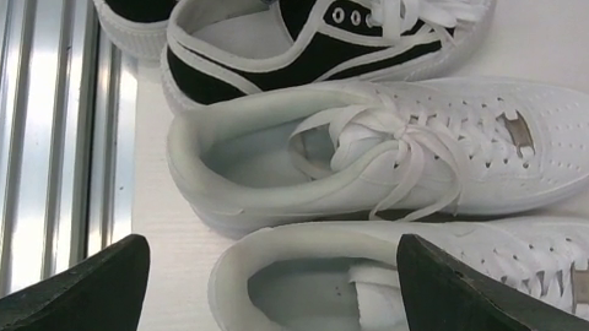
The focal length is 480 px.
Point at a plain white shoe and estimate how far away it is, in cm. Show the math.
Pixel: (461, 145)
Opposite edges: (387, 83), (397, 209)
Size in pixels = sqrt((397 - 387)^2 + (209 - 83)^2) = 126 px
Physical size ≈ 6.8 cm
Distance = focal length * physical size / size in pixels = 480 * 6.8 / 126 = 25.9 cm
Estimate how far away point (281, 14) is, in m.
0.32
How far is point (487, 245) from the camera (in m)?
0.25
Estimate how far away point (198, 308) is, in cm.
32.2
